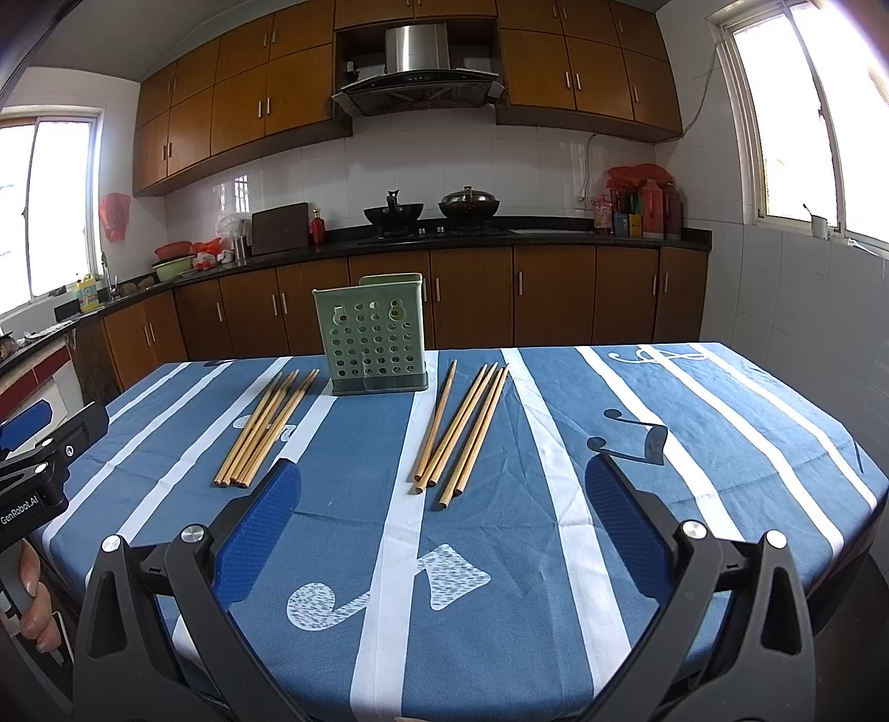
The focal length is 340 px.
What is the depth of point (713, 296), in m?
1.430
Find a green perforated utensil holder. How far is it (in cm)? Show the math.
Position in the image: (371, 322)
Edge pixels: (322, 337), (423, 331)
Apparent span = √((423 − 322)² + (337 − 331)²) = 101 px
Real span ≈ 12.6 cm
Distance = focal length × real span / apparent span = 340 × 12.6 / 101 = 42.4 cm
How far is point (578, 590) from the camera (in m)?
0.171
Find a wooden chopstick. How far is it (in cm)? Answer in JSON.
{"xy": [220, 480], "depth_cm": 26.6}
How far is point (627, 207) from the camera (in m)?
1.735
